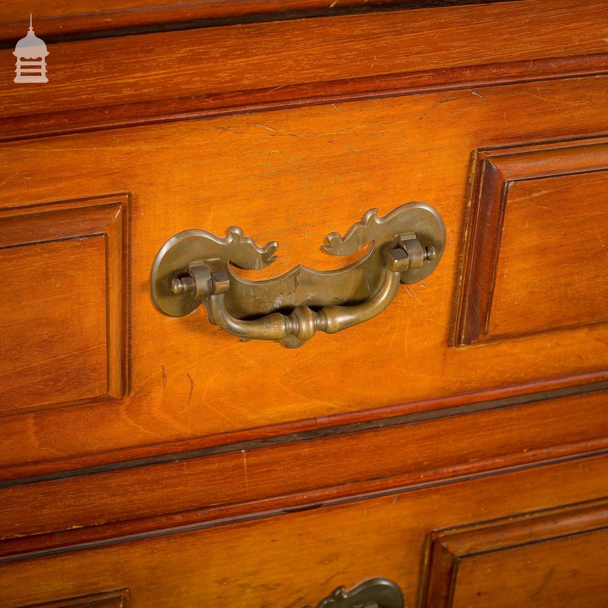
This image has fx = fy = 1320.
Measure the tarnished brass hardware near x=301, y=285 for me, longest side. [meters] -> It's about 0.138 m long.
